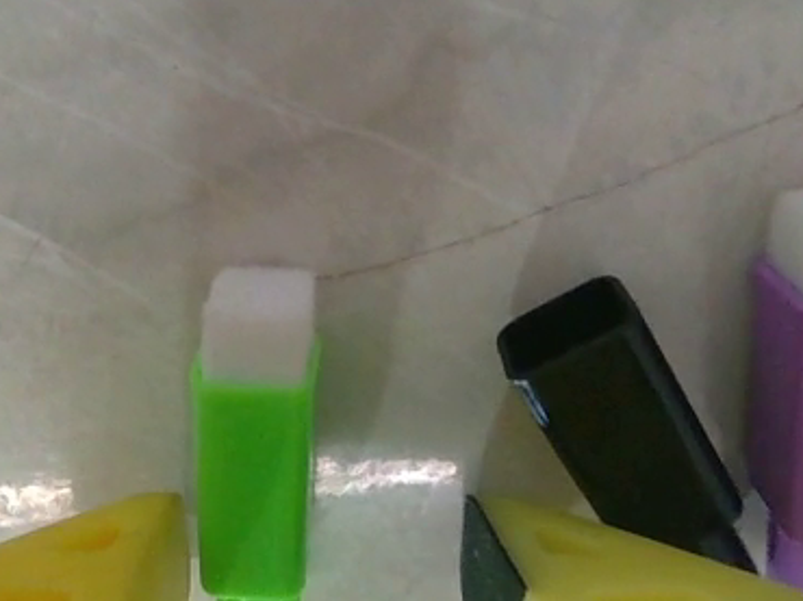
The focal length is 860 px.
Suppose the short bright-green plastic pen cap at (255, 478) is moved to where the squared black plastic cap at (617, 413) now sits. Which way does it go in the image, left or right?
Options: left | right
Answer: right
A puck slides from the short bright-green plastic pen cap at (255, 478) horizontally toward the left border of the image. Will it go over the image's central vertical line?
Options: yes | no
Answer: no
